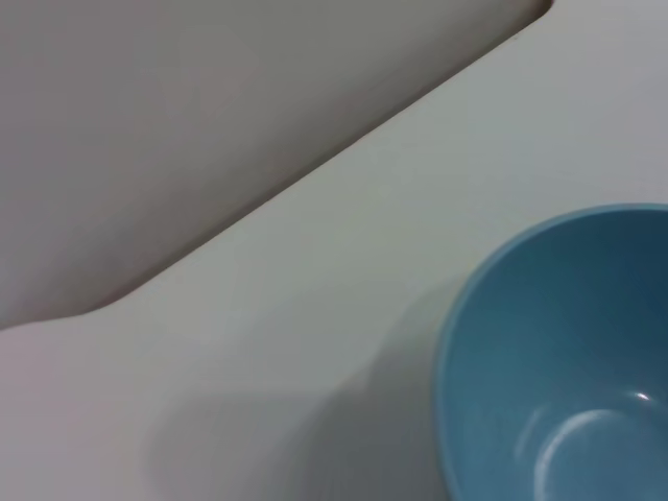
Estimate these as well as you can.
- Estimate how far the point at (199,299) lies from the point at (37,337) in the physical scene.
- about 7.1 cm
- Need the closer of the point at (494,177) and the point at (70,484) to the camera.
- the point at (70,484)
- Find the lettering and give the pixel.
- no lettering in this image
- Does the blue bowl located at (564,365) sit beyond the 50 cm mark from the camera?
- no
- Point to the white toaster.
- white toaster not visible
